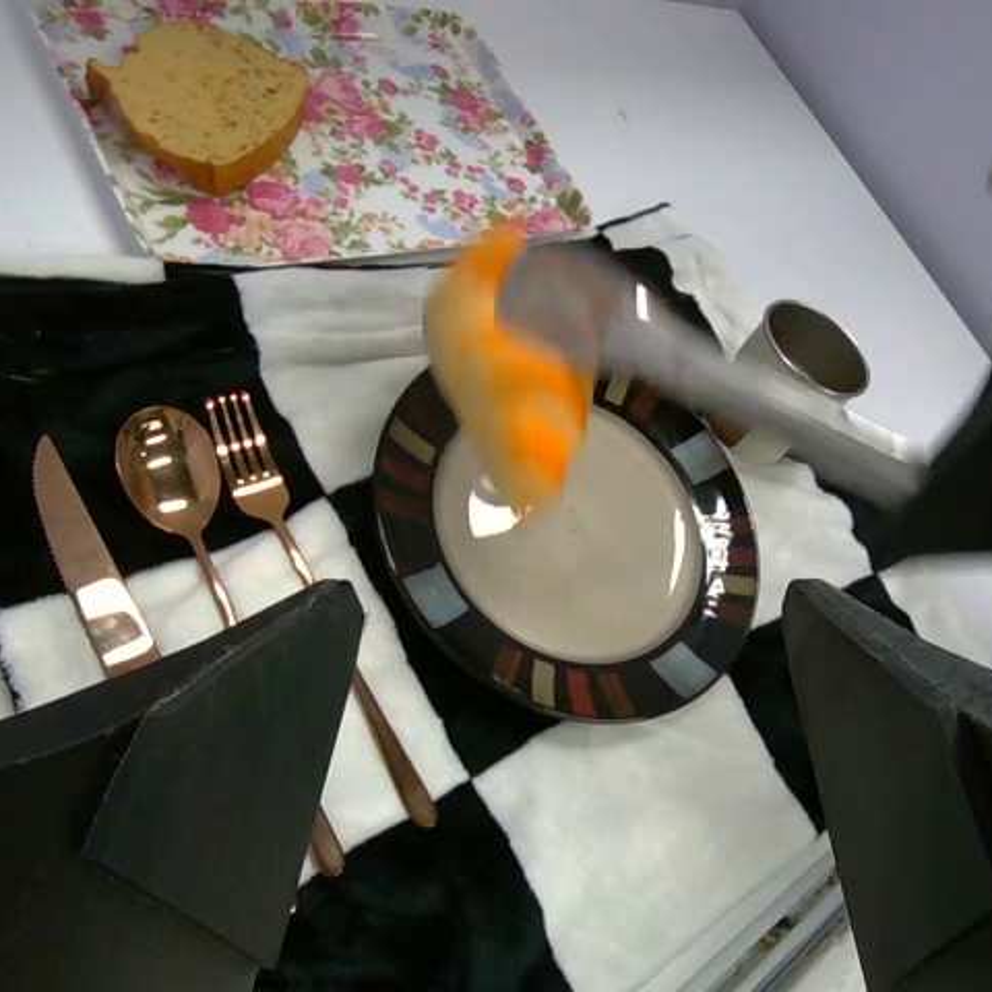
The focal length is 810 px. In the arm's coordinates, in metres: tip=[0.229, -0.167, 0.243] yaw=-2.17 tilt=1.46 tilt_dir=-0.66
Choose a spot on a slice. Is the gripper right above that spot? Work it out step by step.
Slice: pixel (201, 94)
Where the gripper would land: (337, 817)
Error right in the picture ≈ -0.137 m
Error up in the picture ≈ 0.360 m
Picture right, in the arm's axes = (cos(yaw), sin(yaw)) = (cos(-2.17), sin(-2.17)) = (-0.564, -0.826)
Picture up, in the arm's axes = (-sin(yaw), cos(yaw)) = (0.826, -0.564)
Move = error right × picture right + error up × picture up = -0.137 × (-0.564, -0.826) + 0.360 × (0.826, -0.564) = (0.375, -0.090) m
Target = tip + move = (0.229, -0.167) + (0.375, -0.090) = (0.604, -0.257) m
Length of the move = √(0.375² + (-0.090)²) = 0.386 m
Lined up (within 0.02 m)? 0.386 ≥ 0.02, so no
